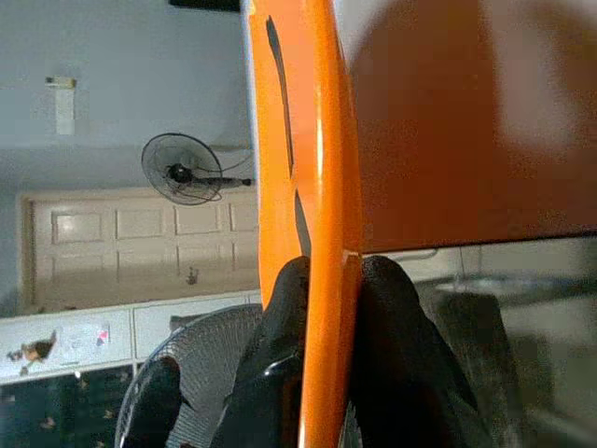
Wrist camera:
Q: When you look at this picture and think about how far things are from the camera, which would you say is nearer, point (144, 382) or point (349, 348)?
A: point (349, 348)
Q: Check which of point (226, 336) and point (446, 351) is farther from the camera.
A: point (226, 336)
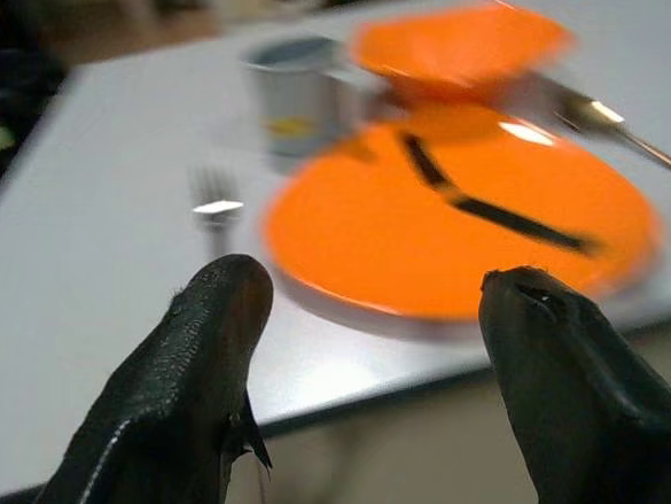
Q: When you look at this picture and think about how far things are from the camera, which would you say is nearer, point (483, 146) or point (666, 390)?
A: point (666, 390)
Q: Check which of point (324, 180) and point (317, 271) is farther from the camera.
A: point (324, 180)
